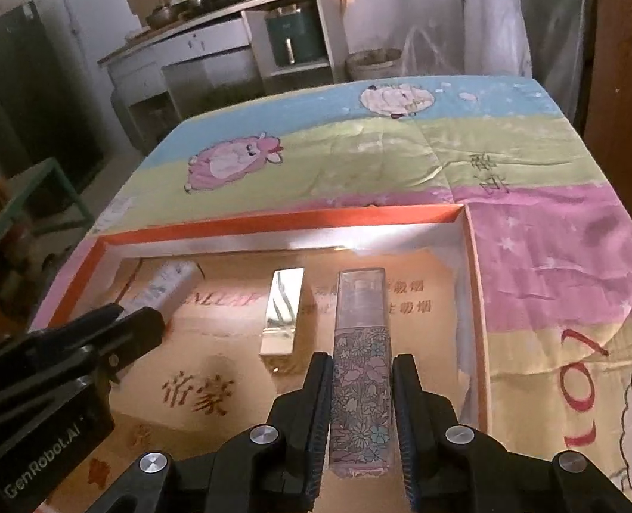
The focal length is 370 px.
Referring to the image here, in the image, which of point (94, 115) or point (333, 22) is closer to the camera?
point (333, 22)

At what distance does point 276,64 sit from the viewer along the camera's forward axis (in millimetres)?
1529

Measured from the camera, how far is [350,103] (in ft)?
1.341

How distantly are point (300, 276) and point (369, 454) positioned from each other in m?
0.126

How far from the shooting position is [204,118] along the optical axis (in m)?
0.520

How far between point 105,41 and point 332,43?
1.685m

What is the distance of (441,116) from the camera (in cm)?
34.5

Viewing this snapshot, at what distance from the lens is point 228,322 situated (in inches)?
8.69

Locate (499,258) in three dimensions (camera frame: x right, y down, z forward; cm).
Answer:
(11.2, 0.1, 20.6)

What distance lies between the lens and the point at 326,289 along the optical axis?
0.219 m

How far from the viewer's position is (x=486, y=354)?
0.135 metres

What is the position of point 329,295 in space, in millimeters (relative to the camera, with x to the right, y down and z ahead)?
(8, 23, 215)

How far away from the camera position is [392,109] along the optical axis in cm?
37.5

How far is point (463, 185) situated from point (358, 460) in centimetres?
22.6

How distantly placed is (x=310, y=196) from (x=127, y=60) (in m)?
1.804

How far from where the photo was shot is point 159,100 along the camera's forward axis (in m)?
1.719

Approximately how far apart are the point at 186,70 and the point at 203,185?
1.674 meters

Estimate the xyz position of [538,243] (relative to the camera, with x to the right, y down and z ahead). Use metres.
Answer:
(0.142, -0.009, 0.206)

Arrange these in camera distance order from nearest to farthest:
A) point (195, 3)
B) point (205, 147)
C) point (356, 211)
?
point (356, 211)
point (205, 147)
point (195, 3)

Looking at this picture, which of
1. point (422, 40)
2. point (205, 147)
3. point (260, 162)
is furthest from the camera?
point (422, 40)

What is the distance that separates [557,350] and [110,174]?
2662mm

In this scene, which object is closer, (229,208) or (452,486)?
(452,486)

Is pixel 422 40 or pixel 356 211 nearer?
pixel 356 211
